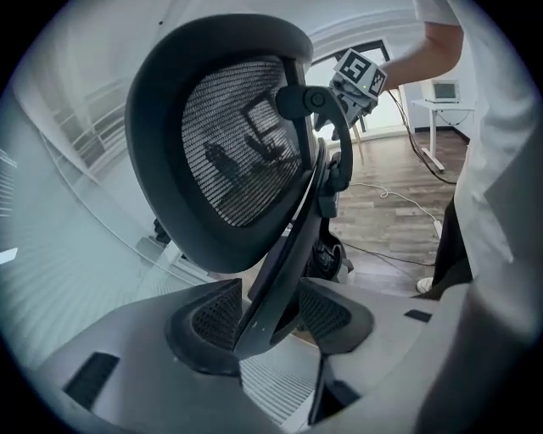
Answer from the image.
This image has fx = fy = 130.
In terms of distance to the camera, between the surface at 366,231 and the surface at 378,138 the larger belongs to the surface at 378,138.
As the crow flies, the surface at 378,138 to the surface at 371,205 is 1.75 m.
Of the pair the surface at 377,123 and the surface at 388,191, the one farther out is the surface at 377,123.
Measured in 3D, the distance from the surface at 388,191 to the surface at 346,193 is 0.50 m.
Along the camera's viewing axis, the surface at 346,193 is 1.47 m out.
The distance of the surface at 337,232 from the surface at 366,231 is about 0.28 m.
